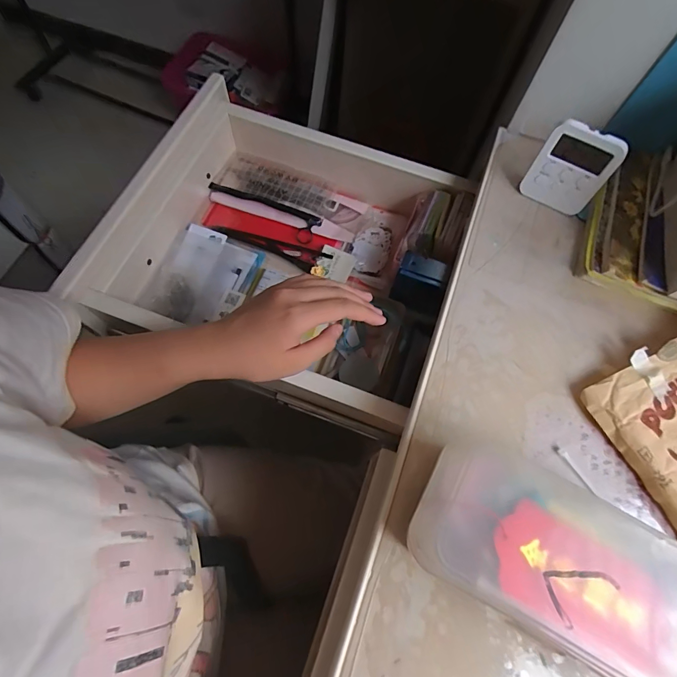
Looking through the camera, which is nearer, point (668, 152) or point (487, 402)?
point (487, 402)

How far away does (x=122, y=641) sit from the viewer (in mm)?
217

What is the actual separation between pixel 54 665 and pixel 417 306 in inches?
18.05

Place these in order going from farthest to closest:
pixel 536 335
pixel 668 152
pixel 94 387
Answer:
1. pixel 668 152
2. pixel 536 335
3. pixel 94 387

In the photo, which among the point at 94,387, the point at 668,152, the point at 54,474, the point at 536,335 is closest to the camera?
the point at 54,474

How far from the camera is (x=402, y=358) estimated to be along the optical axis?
481mm

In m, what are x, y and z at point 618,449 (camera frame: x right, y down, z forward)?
(0.248, 0.098, 0.341)

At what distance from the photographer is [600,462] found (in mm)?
340

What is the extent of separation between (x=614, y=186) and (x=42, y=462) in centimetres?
58.5

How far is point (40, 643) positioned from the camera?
185mm

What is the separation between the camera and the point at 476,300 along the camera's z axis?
0.397 meters

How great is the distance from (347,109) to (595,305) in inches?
31.51

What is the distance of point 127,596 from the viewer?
226 mm

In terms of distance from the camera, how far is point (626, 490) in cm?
33.2

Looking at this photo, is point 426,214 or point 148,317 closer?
point 148,317

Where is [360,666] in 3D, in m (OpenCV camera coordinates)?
(0.016, 0.238, 0.275)

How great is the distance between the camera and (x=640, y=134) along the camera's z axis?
1.435 ft

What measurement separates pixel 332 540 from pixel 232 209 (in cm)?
47.6

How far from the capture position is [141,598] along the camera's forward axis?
23.3cm

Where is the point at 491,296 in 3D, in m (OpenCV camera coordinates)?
(0.159, -0.044, 0.402)

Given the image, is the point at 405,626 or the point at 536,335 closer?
the point at 405,626

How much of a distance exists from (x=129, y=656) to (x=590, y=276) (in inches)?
19.38

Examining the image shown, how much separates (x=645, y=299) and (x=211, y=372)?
42.9 centimetres
